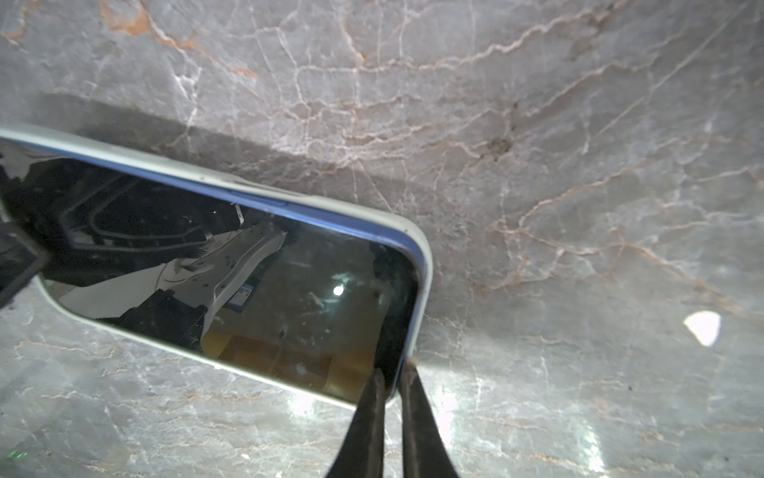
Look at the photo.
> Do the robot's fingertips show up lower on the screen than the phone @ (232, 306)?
Yes
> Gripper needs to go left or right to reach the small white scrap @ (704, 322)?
Right
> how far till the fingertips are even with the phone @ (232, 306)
1.7 centimetres
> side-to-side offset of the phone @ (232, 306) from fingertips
5.8 centimetres left
